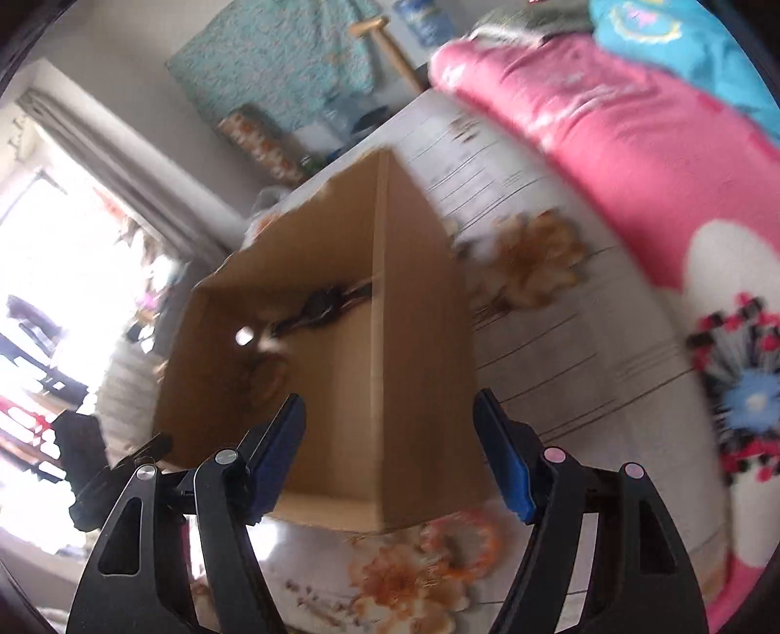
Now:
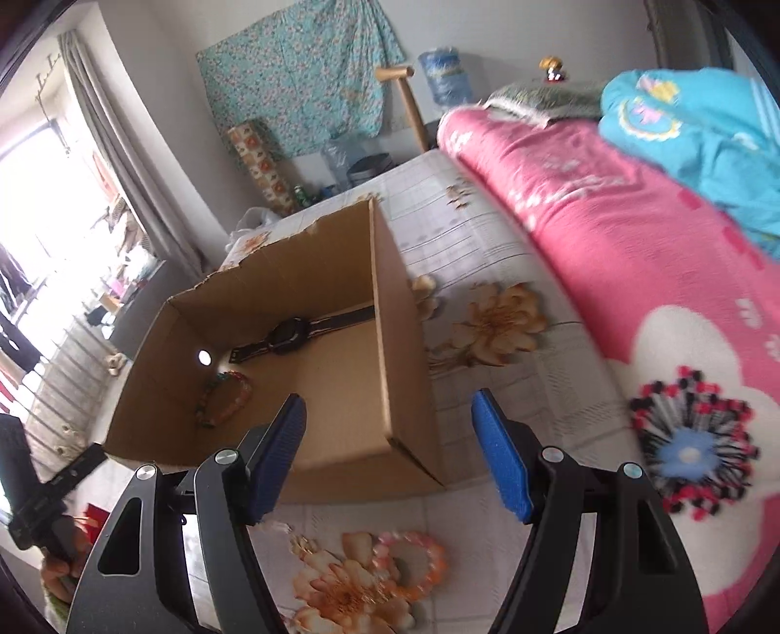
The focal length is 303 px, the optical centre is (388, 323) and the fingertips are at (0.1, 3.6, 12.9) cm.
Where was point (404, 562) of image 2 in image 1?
[457, 542]
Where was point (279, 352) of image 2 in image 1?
[314, 326]
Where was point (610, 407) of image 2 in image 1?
[666, 348]
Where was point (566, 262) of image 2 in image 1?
[593, 180]
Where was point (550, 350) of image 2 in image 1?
[592, 284]
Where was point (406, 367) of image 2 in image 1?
[414, 338]
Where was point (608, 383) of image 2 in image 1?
[661, 318]
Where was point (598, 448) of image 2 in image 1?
[658, 398]
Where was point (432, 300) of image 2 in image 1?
[454, 244]
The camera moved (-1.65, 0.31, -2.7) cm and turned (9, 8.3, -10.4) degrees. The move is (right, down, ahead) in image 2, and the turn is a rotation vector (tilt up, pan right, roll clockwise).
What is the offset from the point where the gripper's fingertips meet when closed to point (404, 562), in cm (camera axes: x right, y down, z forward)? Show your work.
Match in image 1: (457, 542)
Lens distortion: too large to triangulate
Estimated depth ≈ 16.0 cm
Right of the camera ≈ 1.1 cm
Down from the camera ≈ 16.6 cm
Offset = (right, down, depth) - fingertips = (1.1, 16.6, 16.0) - (0.1, 3.6, 12.9) = (1.0, 13.0, 3.1) cm
Between the fingers? no
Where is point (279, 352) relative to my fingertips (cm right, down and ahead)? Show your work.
Match in image 1: (314, 326)
Lens distortion: too large to triangulate
Estimated depth ≈ 34.1 cm
Right of the camera ≈ -12.9 cm
Down from the camera ≈ 3.5 cm
Offset = (right, down, depth) - fingertips = (-12.9, 3.5, 34.1) - (0.1, 3.6, 12.9) = (-13.0, -0.1, 21.2) cm
Between the fingers? no
